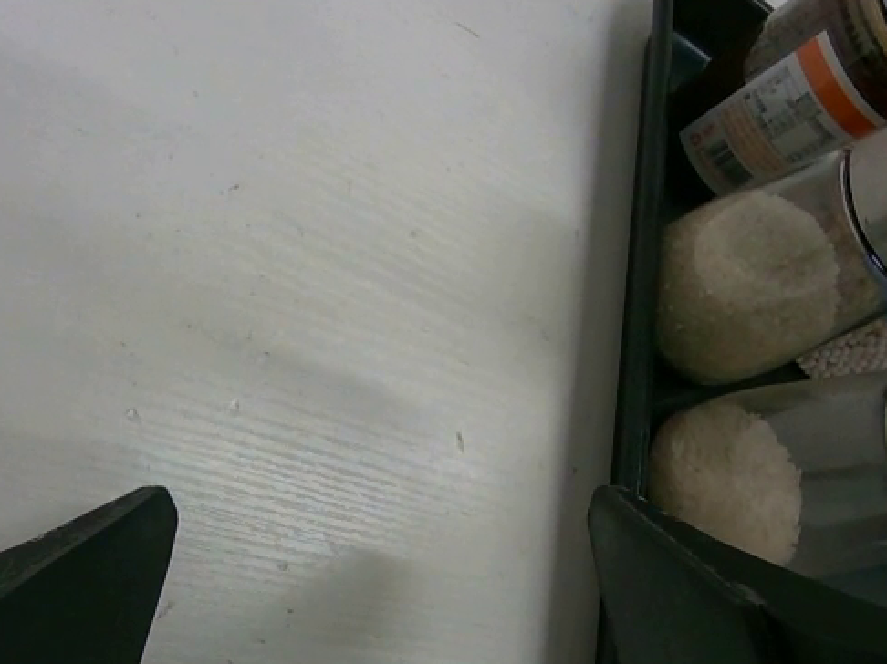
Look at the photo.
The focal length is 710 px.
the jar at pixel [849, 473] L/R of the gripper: right
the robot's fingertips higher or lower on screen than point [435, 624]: higher
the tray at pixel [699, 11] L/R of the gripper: right
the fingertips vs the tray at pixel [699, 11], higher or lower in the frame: lower
